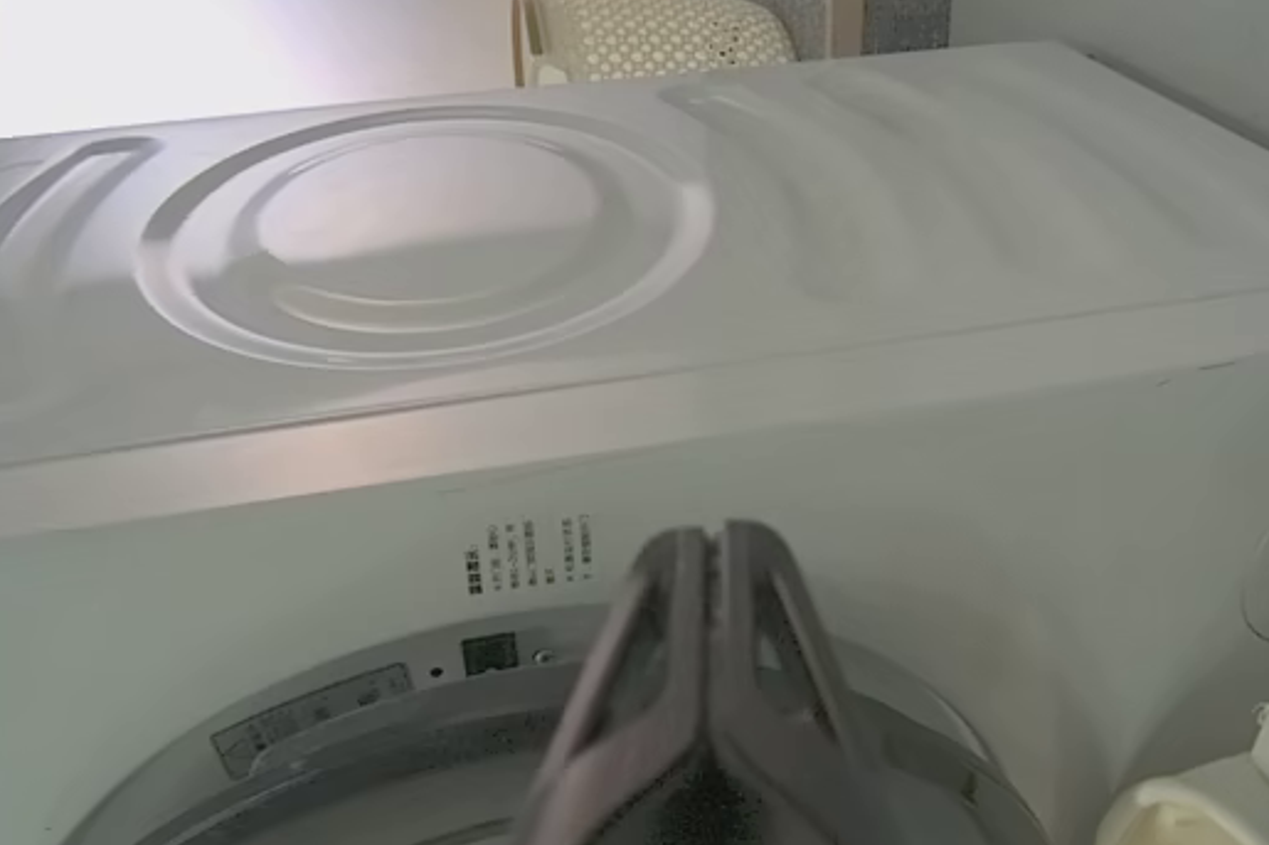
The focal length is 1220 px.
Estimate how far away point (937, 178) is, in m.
0.650
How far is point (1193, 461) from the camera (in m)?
0.507
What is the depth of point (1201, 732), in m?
0.595
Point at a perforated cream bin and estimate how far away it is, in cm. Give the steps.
Pixel: (649, 33)
Endpoints: (511, 33), (787, 33)
Span in pixels = 787 - 511 = 276 px
Actual span ≈ 24.0 cm
Depth = focal length * actual span / span in pixels = 1220 * 24.0 / 276 = 106.1 cm
